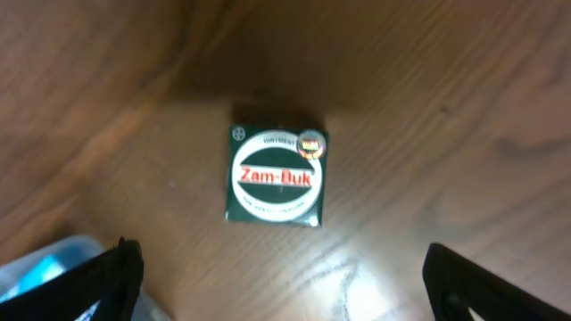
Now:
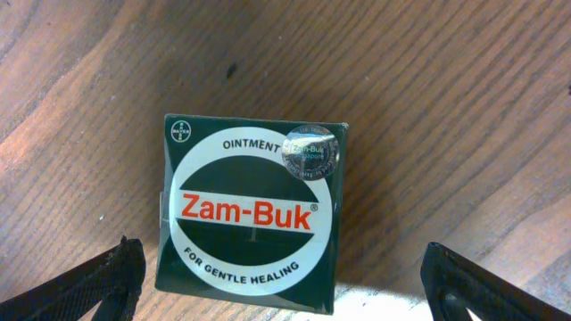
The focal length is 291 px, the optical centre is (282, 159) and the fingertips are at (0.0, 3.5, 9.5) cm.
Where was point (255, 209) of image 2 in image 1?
[282, 175]
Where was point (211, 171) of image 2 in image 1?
[257, 155]
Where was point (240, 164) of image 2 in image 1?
[273, 151]
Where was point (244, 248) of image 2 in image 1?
[276, 195]
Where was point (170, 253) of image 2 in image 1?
[234, 200]
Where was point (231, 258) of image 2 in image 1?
[268, 200]
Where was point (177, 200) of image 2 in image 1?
[238, 171]
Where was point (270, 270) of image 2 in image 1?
[290, 206]
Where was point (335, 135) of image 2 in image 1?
[324, 135]
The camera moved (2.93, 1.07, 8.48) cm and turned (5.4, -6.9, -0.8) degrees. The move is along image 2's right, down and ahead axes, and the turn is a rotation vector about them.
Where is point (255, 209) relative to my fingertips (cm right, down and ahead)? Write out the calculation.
In image 1: (282, 175)
Lens distortion: small
With the camera's turn undone = (282, 175) rotated by (-5.4, 6.9, 0.8) degrees = (317, 203)
Shift in x = 317 - 255 = 62 px
Pixels from centre = 317 - 282 = 35 px
Depth = (focal length * move right - pixels from centre * move ahead) / shift = (291 * 2.93 - 35 * 8.48) / 62 = (852.63 - 296.8) / 62 = 555.83 / 62 = 9.0 cm
Right of the camera = (x - centre x) * depth / focal length = (255 - 282) * 9.0 / 291 = -0.8 cm
Down from the camera = (y - centre y) * depth / focal length = (209 - 159) * 9.0 / 291 = 1.5 cm
From the fingertips = (right, down, depth) - fingertips = (-0.8, 1.5, 9.0) - (0.0, 3.5, 9.5) = (-0.8, -2.0, -0.5) cm
Between the fingers? no
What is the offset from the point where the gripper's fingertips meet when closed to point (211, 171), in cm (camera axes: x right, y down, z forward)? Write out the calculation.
In image 1: (257, 155)
Lens distortion: small
With the camera's turn undone = (257, 155) rotated by (-5.4, 6.9, 0.8) degrees = (292, 182)
Shift in x = 292 - 211 = 81 px
Pixels from centre = 292 - 282 = 10 px
Depth = (focal length * move right - pixels from centre * move ahead) / shift = (291 * 2.93 - 10 * 8.48) / 81 = (852.63 - 84.8) / 81 = 767.83 / 81 = 9.5 cm
Right of the camera = (x - centre x) * depth / focal length = (211 - 282) * 9.5 / 291 = -2.3 cm
Down from the camera = (y - centre y) * depth / focal length = (171 - 159) * 9.5 / 291 = 0.4 cm
From the fingertips = (right, down, depth) - fingertips = (-2.3, 0.4, 9.5) - (0.0, 3.5, 9.5) = (-2.3, -3.1, 0.0) cm
Between the fingers? no
